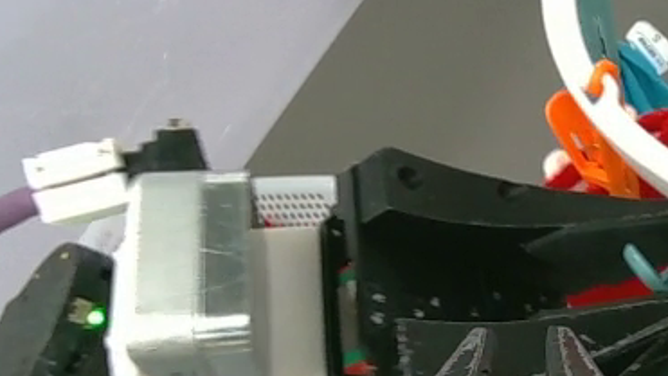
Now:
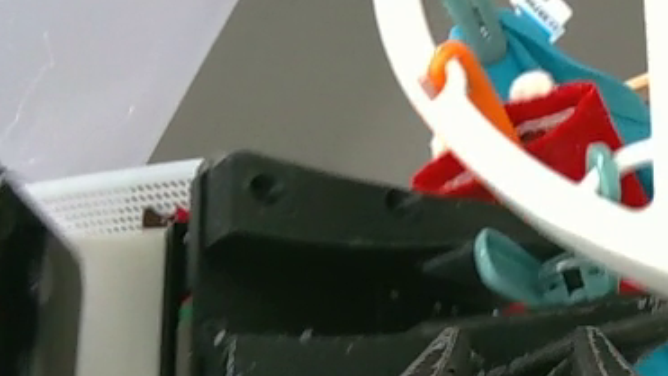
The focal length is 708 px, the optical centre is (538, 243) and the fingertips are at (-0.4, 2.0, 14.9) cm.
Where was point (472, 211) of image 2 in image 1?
[569, 201]
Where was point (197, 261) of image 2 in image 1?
[356, 235]
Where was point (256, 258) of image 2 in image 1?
[396, 236]
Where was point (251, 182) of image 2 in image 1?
[398, 172]
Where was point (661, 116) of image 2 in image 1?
out of view
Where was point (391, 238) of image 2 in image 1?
[505, 221]
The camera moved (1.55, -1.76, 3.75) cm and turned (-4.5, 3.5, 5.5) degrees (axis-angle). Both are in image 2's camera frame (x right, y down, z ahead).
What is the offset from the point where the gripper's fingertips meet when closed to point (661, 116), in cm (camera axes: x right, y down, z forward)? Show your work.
Same point in image 1: out of view, so can't triangulate
Estimated depth ~ 13.5 cm
Right of the camera = (x - centre x) * depth / focal length = (661 - 538) * 13.5 / 708 = 2.3 cm
Down from the camera = (y - centre y) * depth / focal length = (116 - 243) * 13.5 / 708 = -2.4 cm
Offset = (right, down, depth) - fingertips = (2.3, -2.4, 13.5) - (-0.4, 2.0, 14.9) = (2.7, -4.4, -1.4) cm
Between the fingers? no
